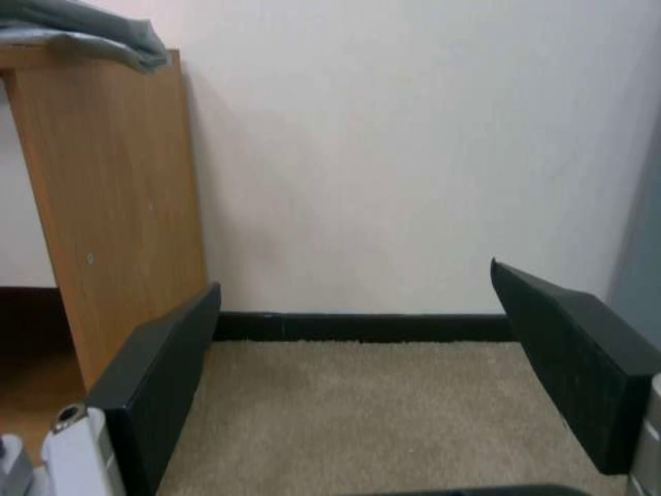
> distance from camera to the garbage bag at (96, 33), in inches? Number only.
11.5
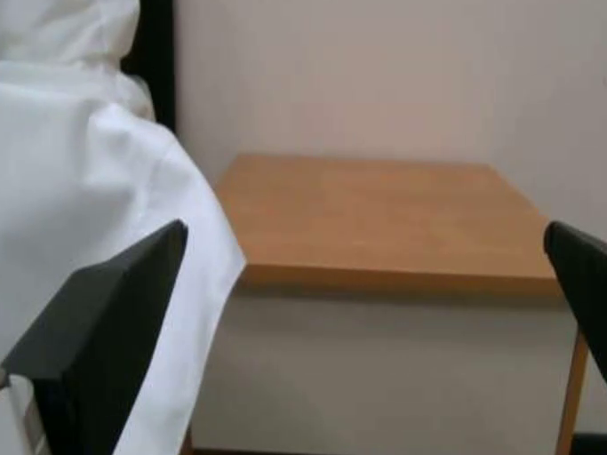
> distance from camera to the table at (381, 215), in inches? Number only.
18.4
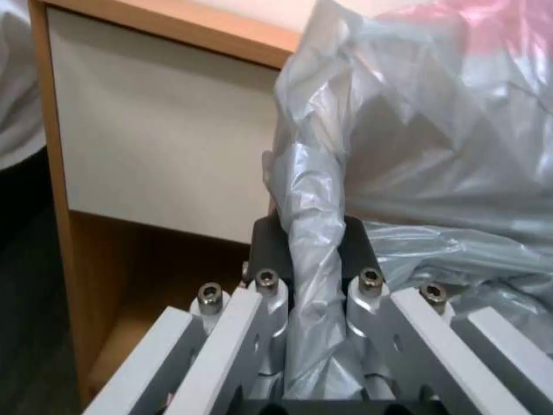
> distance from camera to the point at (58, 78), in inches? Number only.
9.6
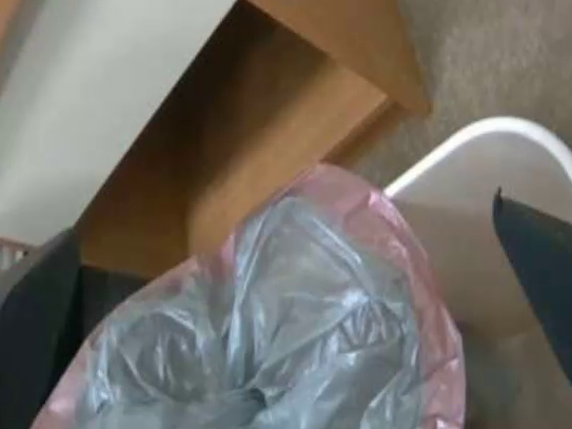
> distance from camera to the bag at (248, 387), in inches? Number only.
12.1
